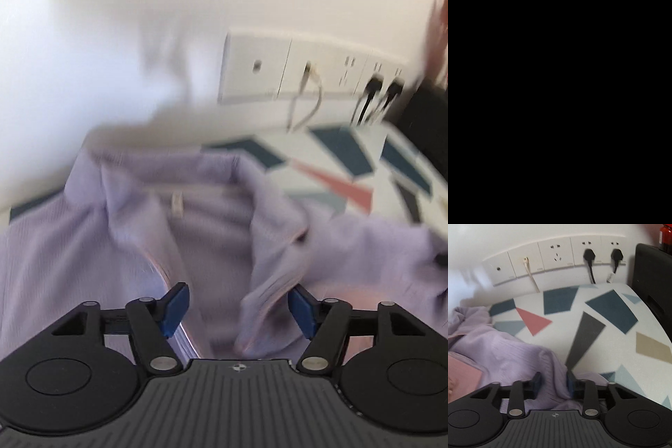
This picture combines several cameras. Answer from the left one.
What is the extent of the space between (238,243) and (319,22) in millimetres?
296

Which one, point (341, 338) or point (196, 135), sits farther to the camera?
point (196, 135)

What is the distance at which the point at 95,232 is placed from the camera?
20.1 centimetres

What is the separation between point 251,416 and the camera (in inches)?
1.64

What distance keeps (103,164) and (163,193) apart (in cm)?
6.6

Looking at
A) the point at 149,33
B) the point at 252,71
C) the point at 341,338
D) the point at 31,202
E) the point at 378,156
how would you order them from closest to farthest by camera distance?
the point at 341,338
the point at 149,33
the point at 31,202
the point at 252,71
the point at 378,156

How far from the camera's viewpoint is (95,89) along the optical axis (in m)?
0.215

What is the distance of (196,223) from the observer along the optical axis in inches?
8.85

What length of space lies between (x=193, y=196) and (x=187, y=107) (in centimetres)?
11.7

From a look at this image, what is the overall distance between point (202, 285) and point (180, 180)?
113mm

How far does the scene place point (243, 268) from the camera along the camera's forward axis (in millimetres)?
208

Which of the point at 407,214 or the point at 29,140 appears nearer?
the point at 29,140

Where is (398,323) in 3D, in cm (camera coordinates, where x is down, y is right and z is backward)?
(3.6, 6.3, -7.3)

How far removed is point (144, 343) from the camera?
6.8cm

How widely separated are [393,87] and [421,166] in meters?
0.166

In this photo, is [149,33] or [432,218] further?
[432,218]

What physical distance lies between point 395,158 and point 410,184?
0.060 m

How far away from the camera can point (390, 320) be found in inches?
2.82

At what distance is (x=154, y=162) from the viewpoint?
24.7cm

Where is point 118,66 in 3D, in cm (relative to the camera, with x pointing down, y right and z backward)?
(-15.6, -10.7, -20.7)

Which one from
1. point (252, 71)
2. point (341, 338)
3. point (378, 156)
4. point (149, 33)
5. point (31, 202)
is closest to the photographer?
point (341, 338)

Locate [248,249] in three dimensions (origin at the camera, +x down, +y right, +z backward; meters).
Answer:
(0.021, 0.020, -0.215)

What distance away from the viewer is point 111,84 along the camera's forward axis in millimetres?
220
